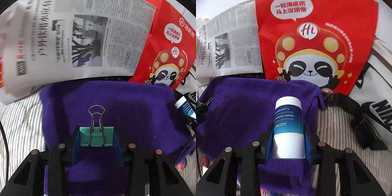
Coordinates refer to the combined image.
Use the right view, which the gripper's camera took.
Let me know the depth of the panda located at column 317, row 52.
About 6.2 in.
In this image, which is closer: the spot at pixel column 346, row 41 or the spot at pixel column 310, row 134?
The spot at pixel column 310, row 134.
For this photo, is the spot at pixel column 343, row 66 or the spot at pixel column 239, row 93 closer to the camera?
The spot at pixel column 343, row 66.
